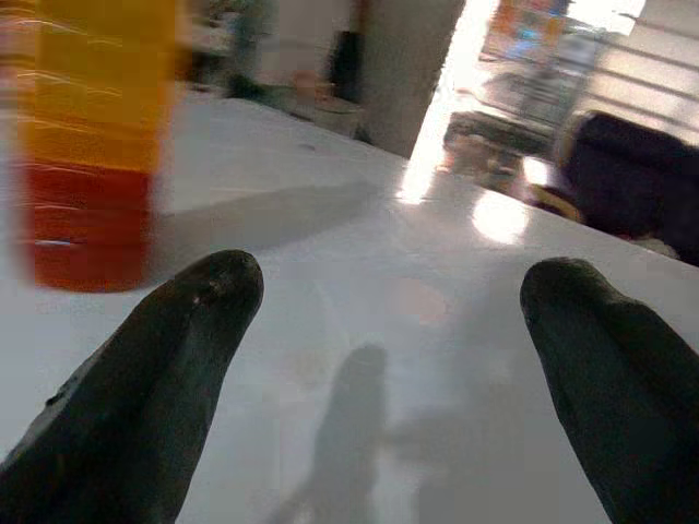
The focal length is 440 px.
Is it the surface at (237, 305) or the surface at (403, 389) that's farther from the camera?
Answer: The surface at (403, 389)
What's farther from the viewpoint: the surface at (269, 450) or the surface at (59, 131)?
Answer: The surface at (59, 131)
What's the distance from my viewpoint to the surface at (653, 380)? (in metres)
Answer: 0.063 m
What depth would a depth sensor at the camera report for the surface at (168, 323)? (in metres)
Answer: 0.067 m
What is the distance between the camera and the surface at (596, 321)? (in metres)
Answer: 0.076 m
